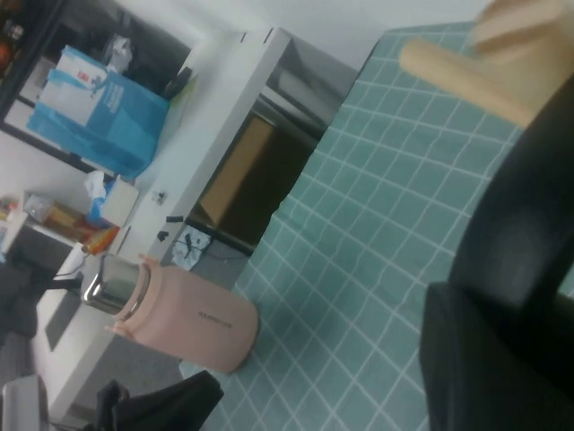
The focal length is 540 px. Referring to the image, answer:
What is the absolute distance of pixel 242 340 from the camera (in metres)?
0.704

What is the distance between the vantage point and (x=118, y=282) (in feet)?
2.102

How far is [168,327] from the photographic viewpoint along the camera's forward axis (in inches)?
25.27

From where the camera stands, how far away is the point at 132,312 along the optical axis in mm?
637

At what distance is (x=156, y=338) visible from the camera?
64.0 centimetres

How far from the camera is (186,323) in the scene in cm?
65.5

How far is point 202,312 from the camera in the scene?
0.671 meters

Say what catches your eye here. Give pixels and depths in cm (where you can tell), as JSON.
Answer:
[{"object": "peg", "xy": [466, 75]}, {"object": "headband", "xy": [529, 216]}, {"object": "blue bag", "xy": [100, 108]}, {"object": "pink jug", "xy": [180, 310], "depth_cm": 65.1}]
